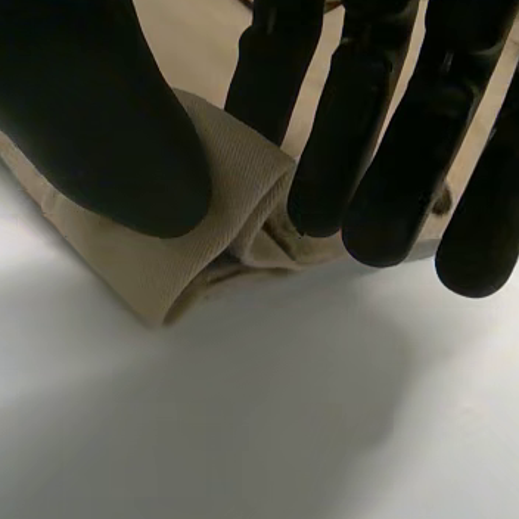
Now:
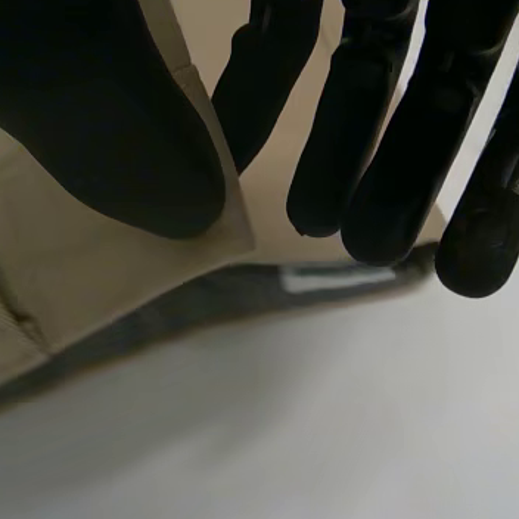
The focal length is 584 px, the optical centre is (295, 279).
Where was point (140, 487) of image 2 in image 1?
out of view
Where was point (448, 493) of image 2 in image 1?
out of view
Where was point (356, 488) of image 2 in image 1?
out of view
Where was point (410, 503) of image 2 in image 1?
out of view
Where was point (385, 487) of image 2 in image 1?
out of view
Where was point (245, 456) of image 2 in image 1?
out of view
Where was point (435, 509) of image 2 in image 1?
out of view
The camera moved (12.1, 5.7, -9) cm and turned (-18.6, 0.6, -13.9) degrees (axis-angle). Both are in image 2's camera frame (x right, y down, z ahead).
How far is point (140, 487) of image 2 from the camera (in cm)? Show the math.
In image 1: out of view, so can't triangulate
Depth ~ 20.8 cm
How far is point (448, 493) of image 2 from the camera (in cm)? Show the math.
In image 1: out of view, so can't triangulate
Depth ~ 28.2 cm
